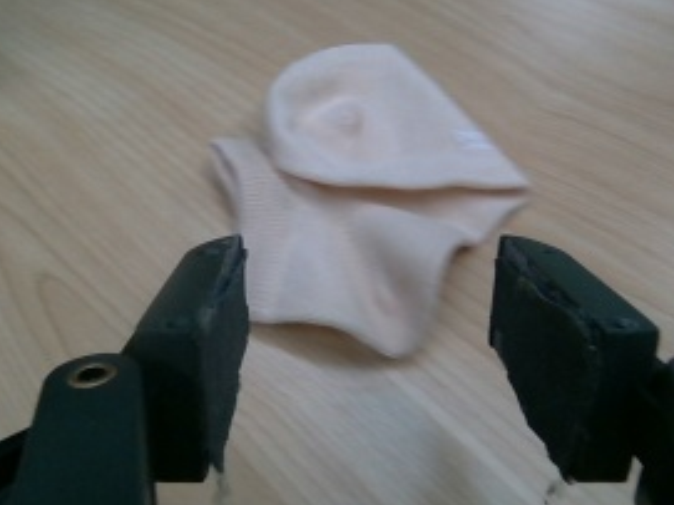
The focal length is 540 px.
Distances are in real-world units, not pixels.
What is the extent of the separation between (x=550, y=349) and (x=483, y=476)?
6.4 cm

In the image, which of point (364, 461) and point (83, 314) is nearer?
point (364, 461)

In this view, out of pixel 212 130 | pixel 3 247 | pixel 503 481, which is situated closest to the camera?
pixel 503 481

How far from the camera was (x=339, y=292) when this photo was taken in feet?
0.53

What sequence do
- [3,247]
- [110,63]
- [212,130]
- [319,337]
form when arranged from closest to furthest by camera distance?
1. [319,337]
2. [3,247]
3. [212,130]
4. [110,63]

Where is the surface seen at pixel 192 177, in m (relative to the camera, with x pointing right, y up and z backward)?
(-0.052, 0.027, -0.193)

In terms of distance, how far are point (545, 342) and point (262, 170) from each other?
0.432 ft

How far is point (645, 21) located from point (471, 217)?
6.00 inches

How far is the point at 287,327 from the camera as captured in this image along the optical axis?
156mm

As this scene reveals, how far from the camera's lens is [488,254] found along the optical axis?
0.17 metres

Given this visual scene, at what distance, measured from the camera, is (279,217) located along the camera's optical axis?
18.1 cm

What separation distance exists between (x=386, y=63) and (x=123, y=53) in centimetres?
11.9

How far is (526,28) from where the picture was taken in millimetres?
247

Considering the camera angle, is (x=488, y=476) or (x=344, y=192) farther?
(x=344, y=192)

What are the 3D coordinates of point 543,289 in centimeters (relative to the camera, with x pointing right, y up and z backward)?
(3.1, -0.6, -8.3)

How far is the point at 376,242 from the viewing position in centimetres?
17.4

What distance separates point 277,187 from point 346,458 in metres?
0.10

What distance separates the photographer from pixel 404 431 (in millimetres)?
137

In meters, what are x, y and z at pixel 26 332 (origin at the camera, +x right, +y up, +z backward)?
(-0.091, -0.023, -0.155)

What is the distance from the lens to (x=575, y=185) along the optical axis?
0.19 metres

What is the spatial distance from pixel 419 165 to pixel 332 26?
100 millimetres

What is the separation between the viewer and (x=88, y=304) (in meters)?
0.16

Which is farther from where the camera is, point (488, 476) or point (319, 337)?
point (319, 337)
